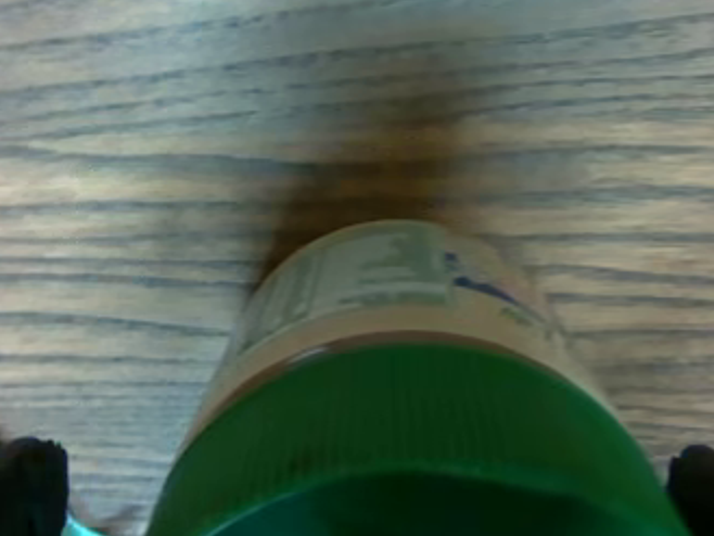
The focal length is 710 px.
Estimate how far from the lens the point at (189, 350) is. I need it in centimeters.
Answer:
15.1 centimeters
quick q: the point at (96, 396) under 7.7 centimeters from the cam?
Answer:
no
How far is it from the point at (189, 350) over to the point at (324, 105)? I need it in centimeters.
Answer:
5.9 centimeters
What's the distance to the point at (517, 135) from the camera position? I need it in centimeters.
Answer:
13.5 centimeters
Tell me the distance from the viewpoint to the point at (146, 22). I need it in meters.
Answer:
0.130 meters
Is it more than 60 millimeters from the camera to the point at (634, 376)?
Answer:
yes
